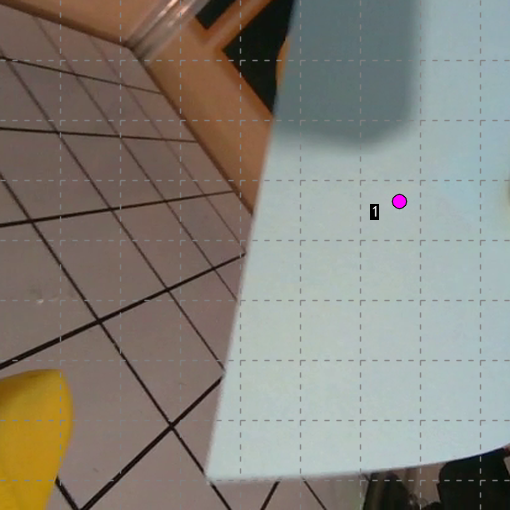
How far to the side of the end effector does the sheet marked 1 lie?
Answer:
Right 0.027 m
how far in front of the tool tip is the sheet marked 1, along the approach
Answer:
About 0.055 m
